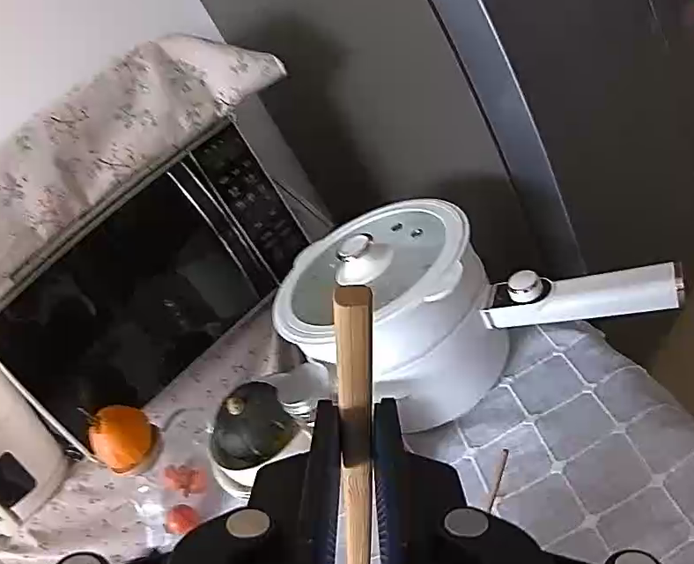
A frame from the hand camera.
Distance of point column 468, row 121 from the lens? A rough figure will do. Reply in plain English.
Point column 468, row 121 sits 638 millimetres from the camera.
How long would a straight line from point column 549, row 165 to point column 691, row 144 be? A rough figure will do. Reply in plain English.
Between point column 549, row 165 and point column 691, row 144, the distance is 460 millimetres.
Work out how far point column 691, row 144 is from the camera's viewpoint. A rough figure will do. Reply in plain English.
The photo places point column 691, row 144 at a depth of 811 millimetres.
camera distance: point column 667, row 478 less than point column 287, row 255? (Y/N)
Y
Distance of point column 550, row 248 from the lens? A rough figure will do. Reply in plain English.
Point column 550, row 248 lies at roughly 683 millimetres from the camera.
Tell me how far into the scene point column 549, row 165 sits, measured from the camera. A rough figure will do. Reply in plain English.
Looking through the camera, point column 549, row 165 is about 586 millimetres away.
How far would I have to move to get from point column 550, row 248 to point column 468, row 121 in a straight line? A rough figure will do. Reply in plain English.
Straight-line distance, point column 550, row 248 to point column 468, row 121: 200 millimetres.
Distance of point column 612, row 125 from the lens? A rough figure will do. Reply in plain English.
The camera is separated from point column 612, row 125 by 652 millimetres.
